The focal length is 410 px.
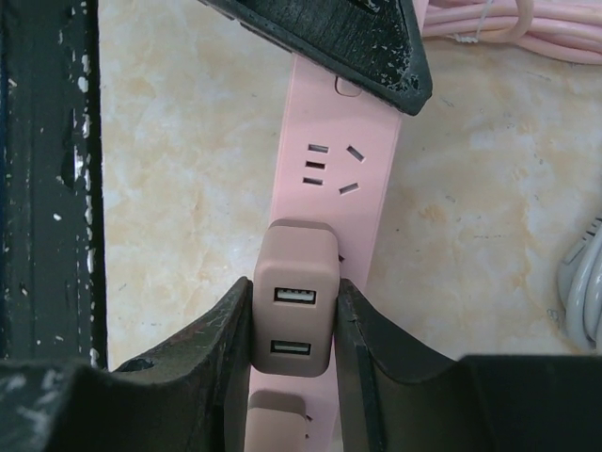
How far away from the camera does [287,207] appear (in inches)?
6.25

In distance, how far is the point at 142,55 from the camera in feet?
0.939

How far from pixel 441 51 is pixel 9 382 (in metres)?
0.281

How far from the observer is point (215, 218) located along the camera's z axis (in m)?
0.258

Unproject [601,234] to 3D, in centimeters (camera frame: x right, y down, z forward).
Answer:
(15.0, 0.4, 19.8)

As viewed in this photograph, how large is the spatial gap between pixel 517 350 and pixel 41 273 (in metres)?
0.294

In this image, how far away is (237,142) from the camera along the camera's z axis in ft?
0.870

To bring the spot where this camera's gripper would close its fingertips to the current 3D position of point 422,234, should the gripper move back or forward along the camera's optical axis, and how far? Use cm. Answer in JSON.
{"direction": "forward", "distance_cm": 9.1}

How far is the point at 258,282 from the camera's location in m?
0.121

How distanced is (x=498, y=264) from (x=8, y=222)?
1.024ft

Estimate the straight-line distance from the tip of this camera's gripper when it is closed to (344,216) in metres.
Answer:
0.033

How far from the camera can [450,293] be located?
0.232 meters

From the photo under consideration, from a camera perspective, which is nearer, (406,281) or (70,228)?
(406,281)

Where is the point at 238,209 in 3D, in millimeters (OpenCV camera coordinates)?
(-39, -10, 257)

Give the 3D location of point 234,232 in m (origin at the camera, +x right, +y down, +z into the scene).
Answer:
(-0.041, 0.004, 0.255)

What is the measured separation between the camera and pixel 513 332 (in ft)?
0.734

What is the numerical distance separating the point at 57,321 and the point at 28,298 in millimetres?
26

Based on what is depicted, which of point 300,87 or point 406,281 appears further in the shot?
point 406,281

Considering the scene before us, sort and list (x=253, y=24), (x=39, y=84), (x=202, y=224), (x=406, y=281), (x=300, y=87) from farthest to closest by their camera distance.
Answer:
1. (x=39, y=84)
2. (x=202, y=224)
3. (x=406, y=281)
4. (x=300, y=87)
5. (x=253, y=24)

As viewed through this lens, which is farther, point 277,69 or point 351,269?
point 277,69

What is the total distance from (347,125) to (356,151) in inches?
0.40

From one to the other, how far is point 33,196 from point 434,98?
271 millimetres

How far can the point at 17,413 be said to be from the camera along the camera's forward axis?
3.1 cm

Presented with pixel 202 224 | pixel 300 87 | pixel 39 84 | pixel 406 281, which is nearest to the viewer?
pixel 300 87

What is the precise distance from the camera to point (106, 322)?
0.255 meters

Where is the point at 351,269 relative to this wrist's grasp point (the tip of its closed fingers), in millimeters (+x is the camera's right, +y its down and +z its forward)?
(21, -4, 14)

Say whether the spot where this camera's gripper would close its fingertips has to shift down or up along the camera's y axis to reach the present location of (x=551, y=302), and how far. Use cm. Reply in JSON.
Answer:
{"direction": "down", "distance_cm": 2.2}
